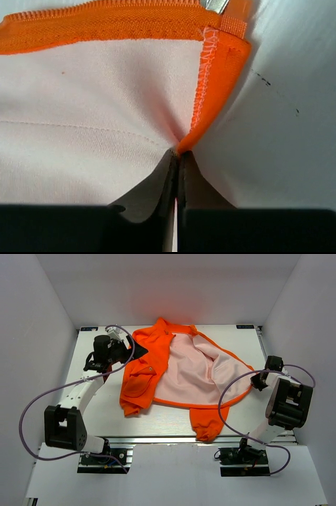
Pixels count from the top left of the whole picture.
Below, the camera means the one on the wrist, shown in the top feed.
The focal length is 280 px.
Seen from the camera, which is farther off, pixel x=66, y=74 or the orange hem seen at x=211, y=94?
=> pixel x=66, y=74
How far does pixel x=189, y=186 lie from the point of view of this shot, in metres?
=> 0.095
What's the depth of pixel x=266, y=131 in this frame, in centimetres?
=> 13.3
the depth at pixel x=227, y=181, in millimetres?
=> 153
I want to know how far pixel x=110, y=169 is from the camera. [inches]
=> 7.0
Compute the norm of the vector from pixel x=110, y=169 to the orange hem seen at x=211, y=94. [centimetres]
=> 8.5
